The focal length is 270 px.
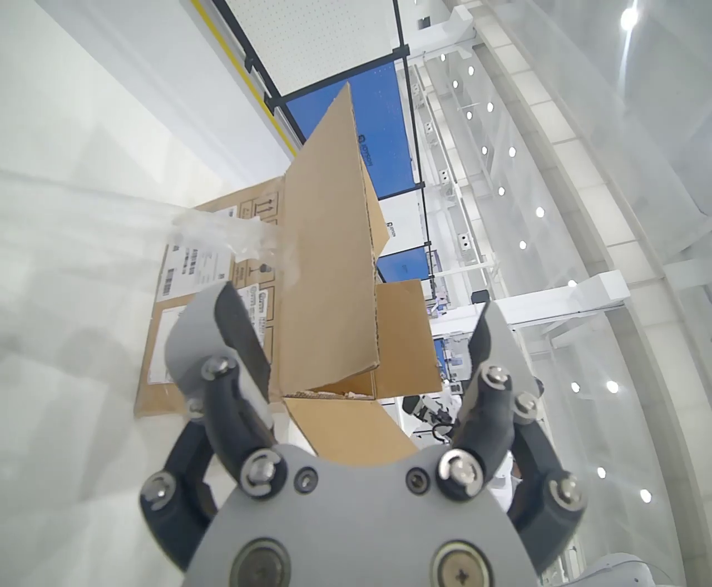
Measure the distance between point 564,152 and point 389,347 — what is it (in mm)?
5681

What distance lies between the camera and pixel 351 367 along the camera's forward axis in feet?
0.507

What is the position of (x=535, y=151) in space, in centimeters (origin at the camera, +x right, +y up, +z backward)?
(334.6, 276.1, -500.1)

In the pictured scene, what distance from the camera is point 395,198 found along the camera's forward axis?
3.290m

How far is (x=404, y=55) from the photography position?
1.908 m

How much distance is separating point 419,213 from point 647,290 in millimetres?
3476

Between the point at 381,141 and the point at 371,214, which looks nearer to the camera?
the point at 371,214

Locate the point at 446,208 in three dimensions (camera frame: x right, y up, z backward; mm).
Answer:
(2009, 2062, -6419)

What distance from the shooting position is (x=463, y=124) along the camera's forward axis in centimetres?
679.5

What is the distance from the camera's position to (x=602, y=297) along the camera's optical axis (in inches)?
151.01

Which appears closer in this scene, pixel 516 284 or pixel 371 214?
pixel 371 214

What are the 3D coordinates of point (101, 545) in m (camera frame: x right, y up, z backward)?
(-0.215, -0.207, -0.189)

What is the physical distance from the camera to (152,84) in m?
1.051

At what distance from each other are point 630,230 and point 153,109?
5.622 metres

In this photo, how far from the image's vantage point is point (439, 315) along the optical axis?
6.006 m

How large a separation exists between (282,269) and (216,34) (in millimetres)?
2257

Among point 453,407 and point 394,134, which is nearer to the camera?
point 453,407

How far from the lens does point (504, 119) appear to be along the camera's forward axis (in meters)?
5.548

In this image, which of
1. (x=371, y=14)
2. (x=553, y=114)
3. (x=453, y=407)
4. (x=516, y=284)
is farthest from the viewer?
(x=516, y=284)

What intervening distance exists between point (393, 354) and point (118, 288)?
395 millimetres

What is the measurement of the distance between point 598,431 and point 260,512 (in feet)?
21.902

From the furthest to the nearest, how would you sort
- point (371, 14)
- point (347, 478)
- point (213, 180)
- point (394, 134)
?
point (394, 134), point (371, 14), point (213, 180), point (347, 478)

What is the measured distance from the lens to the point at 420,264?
14.504 feet
